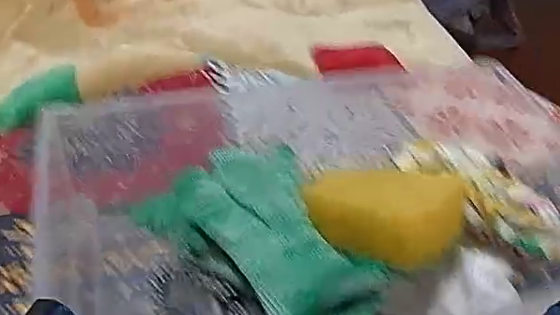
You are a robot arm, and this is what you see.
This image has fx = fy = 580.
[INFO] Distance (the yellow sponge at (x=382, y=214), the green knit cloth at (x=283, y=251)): 4 cm
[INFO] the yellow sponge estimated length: 6 cm
